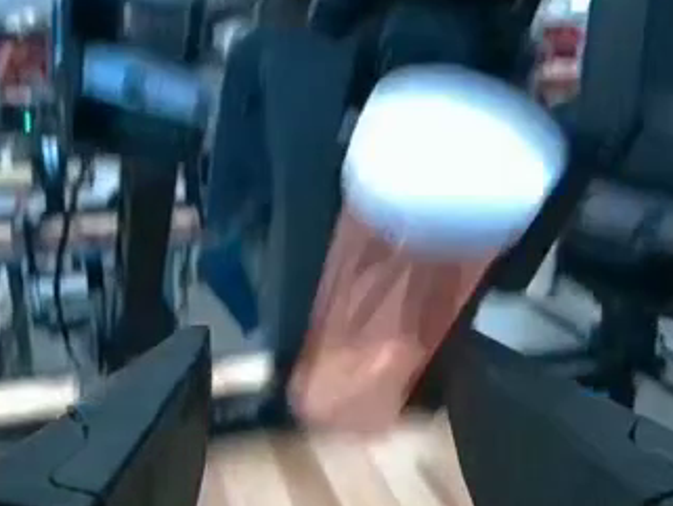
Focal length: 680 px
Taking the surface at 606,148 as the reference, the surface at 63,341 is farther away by 2390 mm.
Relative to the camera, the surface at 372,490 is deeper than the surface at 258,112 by 467 mm.
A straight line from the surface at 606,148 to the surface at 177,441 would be 155 mm long.
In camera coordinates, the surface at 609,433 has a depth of 74 mm.
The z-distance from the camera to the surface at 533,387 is 85 mm.
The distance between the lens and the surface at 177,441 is 78 mm.
